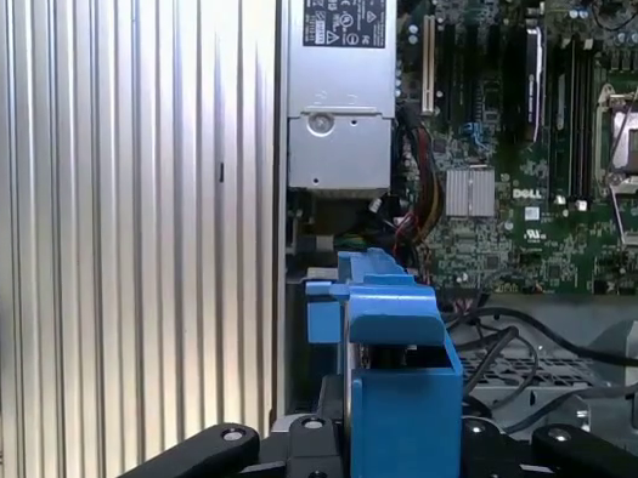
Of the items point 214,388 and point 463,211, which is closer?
point 463,211

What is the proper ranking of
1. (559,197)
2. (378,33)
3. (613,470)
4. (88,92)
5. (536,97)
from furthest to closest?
(88,92) > (559,197) > (536,97) > (378,33) > (613,470)

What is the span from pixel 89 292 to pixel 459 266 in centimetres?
34.9

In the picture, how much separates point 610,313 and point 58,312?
529 millimetres

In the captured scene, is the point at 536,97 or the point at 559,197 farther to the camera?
the point at 559,197

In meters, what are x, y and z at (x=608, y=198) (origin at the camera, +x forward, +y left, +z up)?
(0.432, -0.267, 0.038)

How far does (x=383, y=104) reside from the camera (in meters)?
0.293

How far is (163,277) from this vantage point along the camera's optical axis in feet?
1.523

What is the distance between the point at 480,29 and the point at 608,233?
22.1 centimetres

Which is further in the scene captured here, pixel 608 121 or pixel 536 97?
pixel 608 121

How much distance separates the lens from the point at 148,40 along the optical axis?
1.516 feet

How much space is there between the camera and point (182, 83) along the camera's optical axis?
0.463 meters

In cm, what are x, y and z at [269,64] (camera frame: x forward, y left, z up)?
(46.3, 4.7, 16.6)

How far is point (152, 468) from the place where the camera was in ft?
0.314

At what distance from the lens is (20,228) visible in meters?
0.465

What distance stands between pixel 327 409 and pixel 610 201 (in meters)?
0.410

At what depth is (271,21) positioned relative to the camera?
0.462 m

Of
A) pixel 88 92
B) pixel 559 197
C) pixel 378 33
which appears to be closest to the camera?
pixel 378 33

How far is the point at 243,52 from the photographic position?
463 millimetres

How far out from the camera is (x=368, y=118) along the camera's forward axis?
0.294 m

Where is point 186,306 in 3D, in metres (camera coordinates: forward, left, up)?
(0.464, 0.126, -0.065)

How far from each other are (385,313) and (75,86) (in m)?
0.467

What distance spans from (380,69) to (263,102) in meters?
0.197
